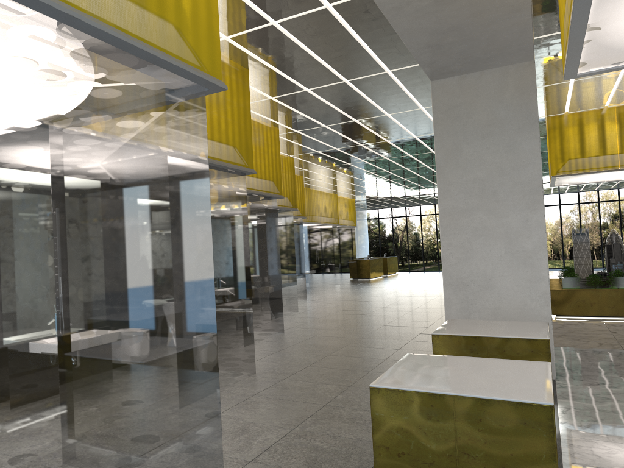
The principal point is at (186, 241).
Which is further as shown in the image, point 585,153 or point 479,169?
point 585,153

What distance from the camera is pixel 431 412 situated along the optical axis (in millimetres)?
4146

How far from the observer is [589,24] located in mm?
4461

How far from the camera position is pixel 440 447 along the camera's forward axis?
4111mm

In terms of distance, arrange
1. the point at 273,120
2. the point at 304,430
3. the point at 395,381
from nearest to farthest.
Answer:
the point at 395,381, the point at 304,430, the point at 273,120

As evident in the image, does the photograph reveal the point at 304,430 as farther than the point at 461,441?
Yes

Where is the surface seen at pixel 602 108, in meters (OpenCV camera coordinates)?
(11.58, -3.69, 14.42)

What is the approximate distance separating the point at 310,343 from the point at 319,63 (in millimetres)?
6708

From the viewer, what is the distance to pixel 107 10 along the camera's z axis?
3611 millimetres

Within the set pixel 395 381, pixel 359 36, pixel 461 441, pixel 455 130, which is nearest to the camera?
pixel 461 441

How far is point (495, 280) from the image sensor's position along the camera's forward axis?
9.11 m

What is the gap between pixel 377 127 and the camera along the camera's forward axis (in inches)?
609

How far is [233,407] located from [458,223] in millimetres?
5340

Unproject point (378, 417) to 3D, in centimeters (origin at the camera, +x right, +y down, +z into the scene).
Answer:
(162, 147, 438)

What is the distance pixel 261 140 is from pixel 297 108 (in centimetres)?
139

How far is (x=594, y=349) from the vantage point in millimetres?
10820

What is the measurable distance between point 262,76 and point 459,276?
5.36 meters

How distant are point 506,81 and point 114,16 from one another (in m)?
8.17

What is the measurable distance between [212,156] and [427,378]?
533 cm

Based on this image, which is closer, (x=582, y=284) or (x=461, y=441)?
(x=461, y=441)

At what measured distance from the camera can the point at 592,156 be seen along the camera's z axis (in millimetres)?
14556

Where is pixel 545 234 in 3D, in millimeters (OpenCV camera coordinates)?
(6021, -117, 8696)

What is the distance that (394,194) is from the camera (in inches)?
1406
